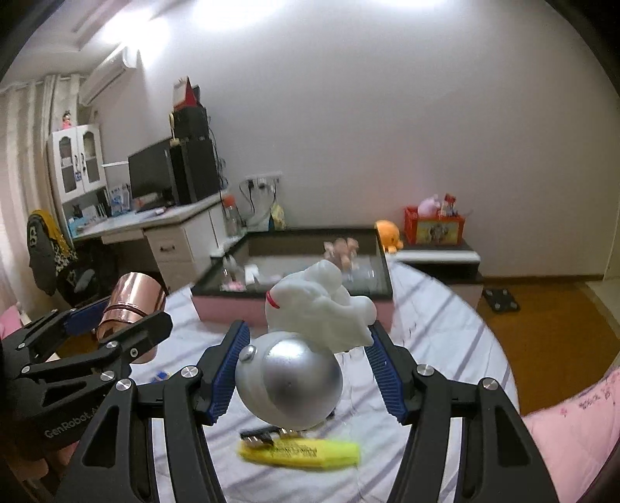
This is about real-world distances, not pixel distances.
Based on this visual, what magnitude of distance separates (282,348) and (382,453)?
0.156 metres

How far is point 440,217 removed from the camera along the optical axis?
42.77 inches

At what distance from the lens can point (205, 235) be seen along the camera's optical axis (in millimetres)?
1220

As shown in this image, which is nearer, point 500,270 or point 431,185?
point 431,185

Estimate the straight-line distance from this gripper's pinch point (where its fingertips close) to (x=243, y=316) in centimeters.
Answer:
20.4

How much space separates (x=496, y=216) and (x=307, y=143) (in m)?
1.299

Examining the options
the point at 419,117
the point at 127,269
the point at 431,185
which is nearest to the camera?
the point at 419,117

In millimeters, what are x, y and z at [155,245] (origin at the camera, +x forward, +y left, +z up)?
(1113, 809, 108)

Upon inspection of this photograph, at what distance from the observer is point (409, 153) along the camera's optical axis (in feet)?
3.761

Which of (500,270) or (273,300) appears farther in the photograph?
(500,270)

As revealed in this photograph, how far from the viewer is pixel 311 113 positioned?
3.758 ft

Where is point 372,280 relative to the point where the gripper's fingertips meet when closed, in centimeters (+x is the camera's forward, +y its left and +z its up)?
(15.7, -8.2, 1.8)

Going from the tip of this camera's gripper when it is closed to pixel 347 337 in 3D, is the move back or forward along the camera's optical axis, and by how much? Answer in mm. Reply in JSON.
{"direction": "back", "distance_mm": 36}

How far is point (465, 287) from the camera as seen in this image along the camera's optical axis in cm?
102.4

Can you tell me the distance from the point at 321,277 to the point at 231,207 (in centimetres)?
141.1

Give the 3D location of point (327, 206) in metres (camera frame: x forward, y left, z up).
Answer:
(1.395, -0.132, 0.354)

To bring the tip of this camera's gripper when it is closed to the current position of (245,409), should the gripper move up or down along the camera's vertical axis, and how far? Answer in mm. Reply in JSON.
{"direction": "down", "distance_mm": 107}

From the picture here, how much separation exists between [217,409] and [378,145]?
1380 mm

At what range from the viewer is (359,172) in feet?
4.146

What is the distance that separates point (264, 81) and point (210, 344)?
1433 mm

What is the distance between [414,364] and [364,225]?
54.83 inches

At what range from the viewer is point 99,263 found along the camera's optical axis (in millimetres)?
1325

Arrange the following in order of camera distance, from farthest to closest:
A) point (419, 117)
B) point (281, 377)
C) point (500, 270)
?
point (500, 270) → point (419, 117) → point (281, 377)

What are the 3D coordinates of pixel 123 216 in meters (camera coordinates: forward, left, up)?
(1.475, 1.443, 0.390)

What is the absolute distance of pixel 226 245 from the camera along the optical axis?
4.376 feet

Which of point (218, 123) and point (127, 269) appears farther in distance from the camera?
point (127, 269)

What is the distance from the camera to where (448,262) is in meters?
1.010
